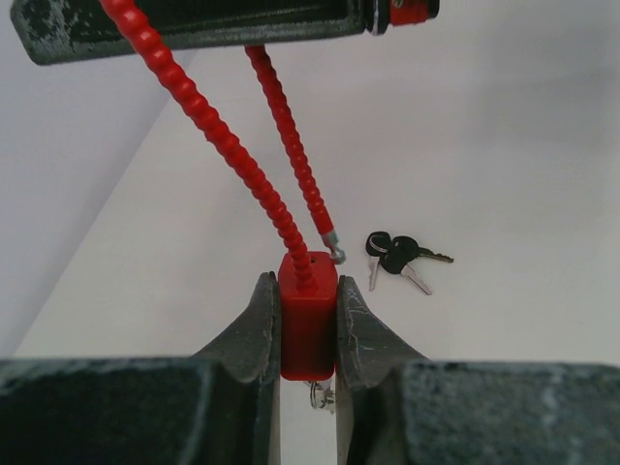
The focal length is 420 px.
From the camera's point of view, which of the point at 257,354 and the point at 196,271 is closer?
the point at 257,354

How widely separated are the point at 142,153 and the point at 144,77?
0.140 m

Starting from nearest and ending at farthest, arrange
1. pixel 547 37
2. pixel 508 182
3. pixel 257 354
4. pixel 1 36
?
pixel 257 354 < pixel 508 182 < pixel 547 37 < pixel 1 36

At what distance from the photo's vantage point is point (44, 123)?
0.559m

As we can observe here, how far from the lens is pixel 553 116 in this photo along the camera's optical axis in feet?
1.174

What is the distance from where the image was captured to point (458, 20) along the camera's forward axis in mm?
478

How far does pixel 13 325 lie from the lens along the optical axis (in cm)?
53.6

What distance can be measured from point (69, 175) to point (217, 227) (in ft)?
0.871

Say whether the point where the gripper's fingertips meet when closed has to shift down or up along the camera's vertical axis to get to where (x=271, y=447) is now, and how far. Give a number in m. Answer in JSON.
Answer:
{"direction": "down", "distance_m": 0.017}

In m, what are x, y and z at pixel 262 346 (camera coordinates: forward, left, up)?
(0.084, 0.010, -0.023)

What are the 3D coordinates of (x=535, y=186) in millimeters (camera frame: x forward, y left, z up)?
(332, -183, 37)

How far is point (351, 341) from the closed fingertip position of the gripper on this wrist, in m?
0.063

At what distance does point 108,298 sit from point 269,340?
476 mm

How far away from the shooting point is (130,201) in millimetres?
589

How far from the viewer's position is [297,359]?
0.125 metres

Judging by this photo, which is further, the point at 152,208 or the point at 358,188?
the point at 152,208

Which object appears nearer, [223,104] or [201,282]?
[201,282]

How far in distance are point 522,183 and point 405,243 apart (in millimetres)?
108

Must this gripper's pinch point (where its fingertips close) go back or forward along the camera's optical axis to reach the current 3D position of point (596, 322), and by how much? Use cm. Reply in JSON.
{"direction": "forward", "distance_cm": 11.5}

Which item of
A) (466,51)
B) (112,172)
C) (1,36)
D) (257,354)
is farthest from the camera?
(112,172)

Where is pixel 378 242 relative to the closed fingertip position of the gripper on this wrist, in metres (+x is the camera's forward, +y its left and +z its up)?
(0.210, -0.058, 0.009)

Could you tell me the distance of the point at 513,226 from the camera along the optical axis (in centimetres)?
32.3

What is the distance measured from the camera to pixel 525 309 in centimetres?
28.8

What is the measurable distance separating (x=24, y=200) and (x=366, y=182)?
44.4cm

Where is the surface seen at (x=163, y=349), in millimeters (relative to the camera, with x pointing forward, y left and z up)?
(421, 147, -117)

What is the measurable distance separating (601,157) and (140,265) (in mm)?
482

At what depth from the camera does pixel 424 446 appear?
0.033 m
